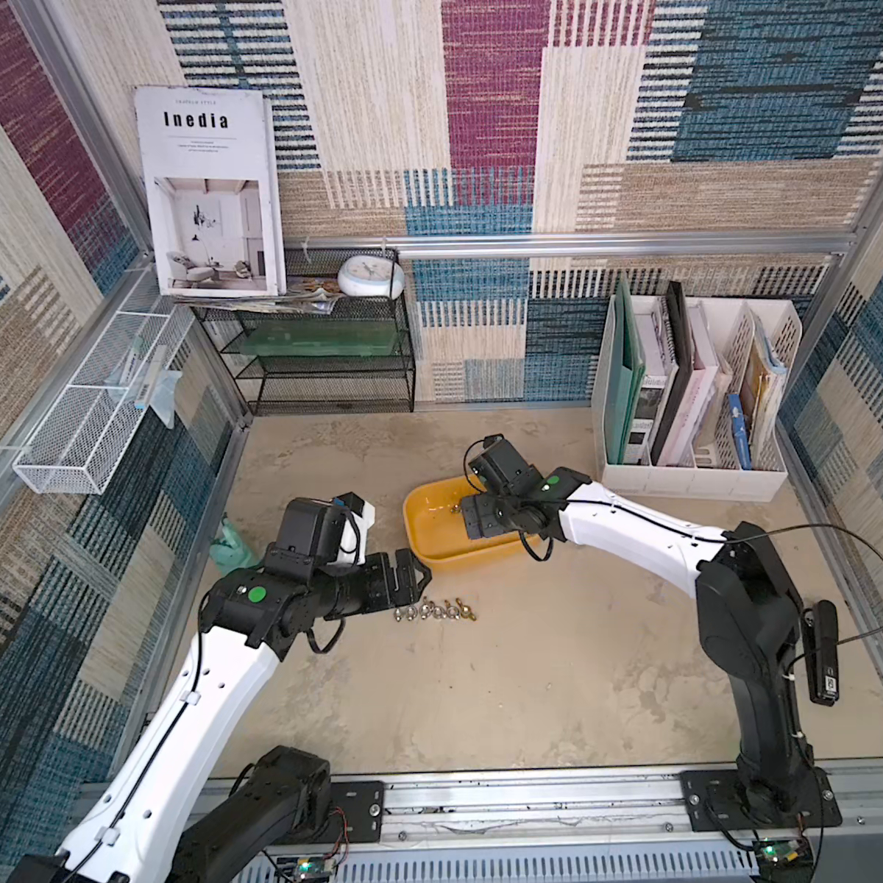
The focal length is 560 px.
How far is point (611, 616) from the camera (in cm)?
93.1
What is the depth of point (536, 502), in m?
0.67
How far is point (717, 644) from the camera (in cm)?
53.8
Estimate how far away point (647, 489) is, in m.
1.06
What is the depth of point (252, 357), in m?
1.14
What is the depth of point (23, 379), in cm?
69.0
